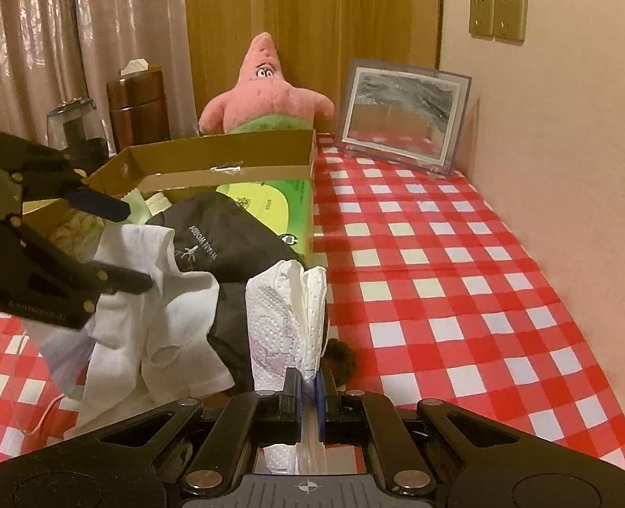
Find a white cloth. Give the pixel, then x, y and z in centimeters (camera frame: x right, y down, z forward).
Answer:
(157, 306), at (-10.6, 3.4, 22.3)

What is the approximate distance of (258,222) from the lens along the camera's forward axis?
0.846 feet

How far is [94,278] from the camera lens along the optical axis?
0.553 ft

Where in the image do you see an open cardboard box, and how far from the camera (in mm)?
(223, 159), 570 mm

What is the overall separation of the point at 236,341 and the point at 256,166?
0.42 meters

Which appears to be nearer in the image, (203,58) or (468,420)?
(468,420)

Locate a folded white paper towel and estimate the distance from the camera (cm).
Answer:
(285, 315), 15.2 cm

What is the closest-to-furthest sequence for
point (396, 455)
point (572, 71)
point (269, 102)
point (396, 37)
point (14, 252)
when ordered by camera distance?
point (396, 455) < point (14, 252) < point (572, 71) < point (269, 102) < point (396, 37)

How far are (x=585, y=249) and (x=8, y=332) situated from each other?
0.63 meters

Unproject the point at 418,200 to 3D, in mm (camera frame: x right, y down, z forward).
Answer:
(147, -77, 480)

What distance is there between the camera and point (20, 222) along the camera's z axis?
0.14 m

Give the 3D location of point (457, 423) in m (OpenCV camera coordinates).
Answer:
(0.036, 0.041, 0.075)

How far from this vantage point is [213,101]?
0.56 meters

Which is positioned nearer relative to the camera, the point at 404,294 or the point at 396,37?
the point at 404,294

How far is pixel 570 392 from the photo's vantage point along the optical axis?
0.22 m

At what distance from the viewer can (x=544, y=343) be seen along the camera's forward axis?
0.877ft

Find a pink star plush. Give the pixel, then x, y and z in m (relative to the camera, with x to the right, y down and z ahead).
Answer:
(266,102), at (-0.074, -0.250, 0.542)

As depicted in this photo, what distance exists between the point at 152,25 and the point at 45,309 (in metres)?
1.59

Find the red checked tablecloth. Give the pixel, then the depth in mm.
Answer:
(451, 296), 323 mm

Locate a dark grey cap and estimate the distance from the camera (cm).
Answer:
(223,244), 24.1 cm

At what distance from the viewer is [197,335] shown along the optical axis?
0.20 m

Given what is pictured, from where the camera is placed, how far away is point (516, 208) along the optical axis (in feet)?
1.37

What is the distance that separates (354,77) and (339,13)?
157 millimetres
